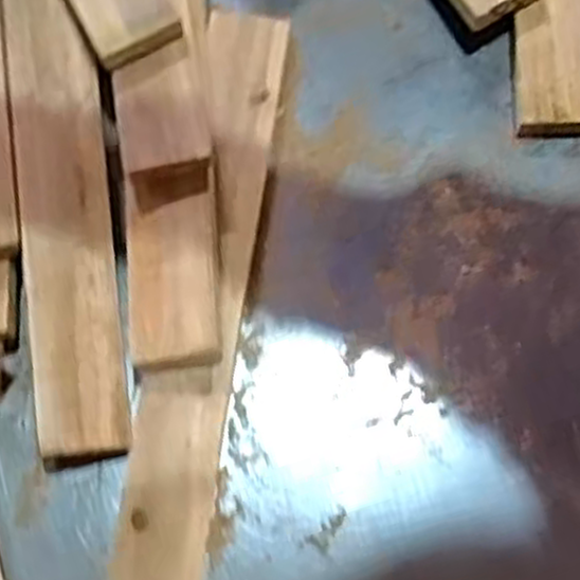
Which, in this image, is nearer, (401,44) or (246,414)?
(246,414)

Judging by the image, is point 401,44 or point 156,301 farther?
point 401,44

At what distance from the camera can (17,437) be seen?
1.929 ft

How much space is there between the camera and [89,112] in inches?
24.68

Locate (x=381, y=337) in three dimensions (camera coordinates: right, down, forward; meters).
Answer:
(0.065, 0.034, 0.598)

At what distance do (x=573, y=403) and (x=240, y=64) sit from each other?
0.343 m

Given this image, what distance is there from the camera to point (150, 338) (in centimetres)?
55.9

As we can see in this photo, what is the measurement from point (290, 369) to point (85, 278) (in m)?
0.153

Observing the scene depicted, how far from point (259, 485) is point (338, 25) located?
35.4 centimetres

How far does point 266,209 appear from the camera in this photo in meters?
0.622

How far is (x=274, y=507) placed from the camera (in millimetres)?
561

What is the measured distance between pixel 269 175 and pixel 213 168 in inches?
2.09

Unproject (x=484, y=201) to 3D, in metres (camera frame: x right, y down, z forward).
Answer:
(0.142, -0.064, 0.628)

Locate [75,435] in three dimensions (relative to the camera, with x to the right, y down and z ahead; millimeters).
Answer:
(-140, 95, 545)

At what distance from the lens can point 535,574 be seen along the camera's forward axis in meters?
0.569

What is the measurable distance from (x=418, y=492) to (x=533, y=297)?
6.42 inches

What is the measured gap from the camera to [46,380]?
0.546 metres

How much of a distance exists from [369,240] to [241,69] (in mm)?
158

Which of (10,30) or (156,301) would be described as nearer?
(156,301)

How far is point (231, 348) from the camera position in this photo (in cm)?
57.8

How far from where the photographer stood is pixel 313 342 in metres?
0.594
